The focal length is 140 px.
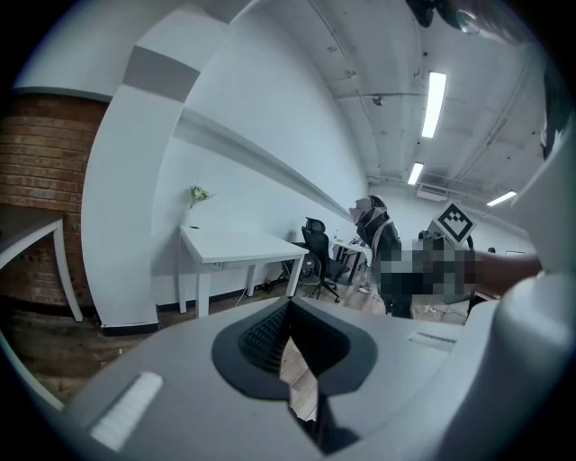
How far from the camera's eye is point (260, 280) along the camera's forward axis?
60.04 inches

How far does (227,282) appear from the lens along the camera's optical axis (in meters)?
1.183

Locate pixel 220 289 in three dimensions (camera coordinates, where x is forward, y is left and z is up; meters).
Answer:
(1.141, 0.623, -0.563)

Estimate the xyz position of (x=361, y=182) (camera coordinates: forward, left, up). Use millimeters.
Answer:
(3631, -2201, 1411)

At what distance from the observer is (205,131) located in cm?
74.8

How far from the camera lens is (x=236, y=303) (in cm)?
122.5

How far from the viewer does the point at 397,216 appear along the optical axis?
13.119ft

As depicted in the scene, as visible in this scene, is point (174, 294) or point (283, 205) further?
point (283, 205)

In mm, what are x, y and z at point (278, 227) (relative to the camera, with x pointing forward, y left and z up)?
(1566, 102, 27)

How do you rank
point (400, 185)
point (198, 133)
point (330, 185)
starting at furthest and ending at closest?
point (400, 185)
point (330, 185)
point (198, 133)

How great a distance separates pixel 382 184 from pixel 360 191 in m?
1.506

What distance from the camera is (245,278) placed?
4.416 feet

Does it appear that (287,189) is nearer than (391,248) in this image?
No

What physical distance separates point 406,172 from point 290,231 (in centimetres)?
414.6

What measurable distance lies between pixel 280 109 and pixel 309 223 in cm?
123.5

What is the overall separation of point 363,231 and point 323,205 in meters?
2.165

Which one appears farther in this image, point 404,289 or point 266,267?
point 266,267

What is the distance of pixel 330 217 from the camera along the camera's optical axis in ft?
8.802

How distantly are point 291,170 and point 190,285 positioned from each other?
1424mm

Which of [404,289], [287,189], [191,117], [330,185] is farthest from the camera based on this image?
[330,185]

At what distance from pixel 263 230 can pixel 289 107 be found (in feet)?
4.174

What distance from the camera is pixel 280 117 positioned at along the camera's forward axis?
3.343ft

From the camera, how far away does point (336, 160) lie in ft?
6.689
